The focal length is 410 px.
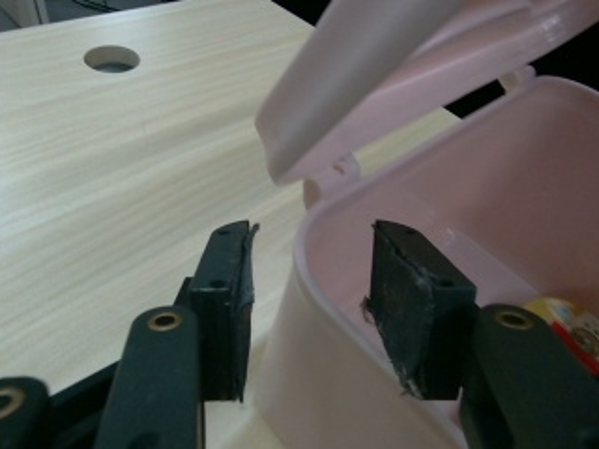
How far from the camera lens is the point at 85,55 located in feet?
1.21

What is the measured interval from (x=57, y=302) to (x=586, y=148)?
0.30 m

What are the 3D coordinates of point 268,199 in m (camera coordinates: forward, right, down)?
(0.299, -0.023, -0.019)

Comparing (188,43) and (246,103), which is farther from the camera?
(188,43)

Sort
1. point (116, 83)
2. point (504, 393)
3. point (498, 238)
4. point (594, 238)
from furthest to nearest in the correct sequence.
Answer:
point (116, 83), point (498, 238), point (594, 238), point (504, 393)

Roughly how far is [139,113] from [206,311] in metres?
0.30

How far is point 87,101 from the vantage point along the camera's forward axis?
324mm

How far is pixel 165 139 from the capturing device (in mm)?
317

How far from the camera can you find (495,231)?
296 mm

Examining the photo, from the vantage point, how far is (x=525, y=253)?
0.940ft

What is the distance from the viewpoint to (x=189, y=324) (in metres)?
0.07

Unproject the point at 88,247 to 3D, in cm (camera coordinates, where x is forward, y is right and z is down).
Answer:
(23.7, -12.7, 1.4)

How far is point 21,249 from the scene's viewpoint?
225 millimetres

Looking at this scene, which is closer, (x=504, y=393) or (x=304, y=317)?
(x=504, y=393)

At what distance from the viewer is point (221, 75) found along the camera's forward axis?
399 millimetres

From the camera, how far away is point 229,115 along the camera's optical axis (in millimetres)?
358

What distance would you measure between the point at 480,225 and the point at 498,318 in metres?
0.25

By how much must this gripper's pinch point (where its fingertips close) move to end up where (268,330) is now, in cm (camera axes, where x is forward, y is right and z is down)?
(11.6, -2.3, 5.3)

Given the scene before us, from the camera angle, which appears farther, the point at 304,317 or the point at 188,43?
the point at 188,43

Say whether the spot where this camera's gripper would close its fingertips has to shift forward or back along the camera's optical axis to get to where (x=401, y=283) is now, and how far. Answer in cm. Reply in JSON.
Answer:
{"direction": "back", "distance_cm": 2.8}

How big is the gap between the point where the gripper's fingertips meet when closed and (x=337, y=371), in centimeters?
3.3

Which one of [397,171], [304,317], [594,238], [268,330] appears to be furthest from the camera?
[594,238]

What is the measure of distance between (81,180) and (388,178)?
216mm

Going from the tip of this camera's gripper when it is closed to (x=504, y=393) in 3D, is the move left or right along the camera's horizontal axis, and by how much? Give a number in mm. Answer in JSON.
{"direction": "right", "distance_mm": 23}

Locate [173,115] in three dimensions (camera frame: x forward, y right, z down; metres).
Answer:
(0.339, -0.108, -0.093)

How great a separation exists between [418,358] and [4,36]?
45.5 cm

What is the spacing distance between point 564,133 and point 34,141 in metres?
0.35
